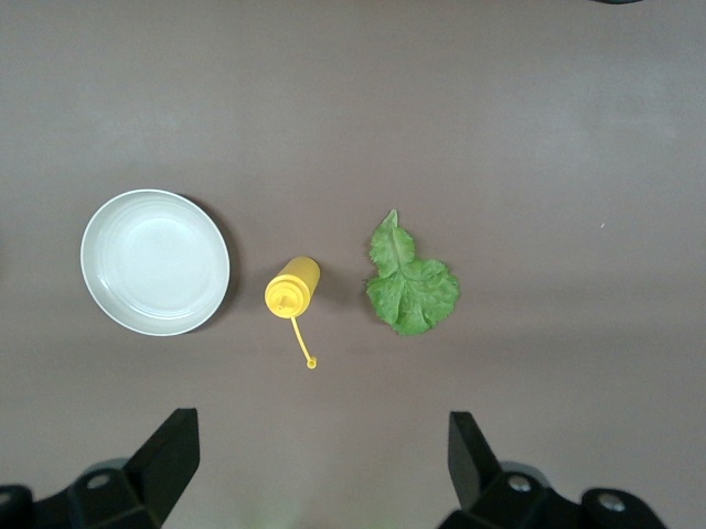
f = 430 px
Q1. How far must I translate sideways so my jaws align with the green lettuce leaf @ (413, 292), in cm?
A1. 9.2 centimeters right.

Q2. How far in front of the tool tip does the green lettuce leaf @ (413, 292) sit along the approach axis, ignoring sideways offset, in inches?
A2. Roughly 16.2 inches.

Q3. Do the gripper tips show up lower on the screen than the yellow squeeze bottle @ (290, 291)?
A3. Yes.

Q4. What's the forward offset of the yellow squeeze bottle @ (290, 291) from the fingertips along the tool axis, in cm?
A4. Roughly 27.5 centimeters.

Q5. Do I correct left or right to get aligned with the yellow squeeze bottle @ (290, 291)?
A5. Left.

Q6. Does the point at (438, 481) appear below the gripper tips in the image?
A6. Yes.

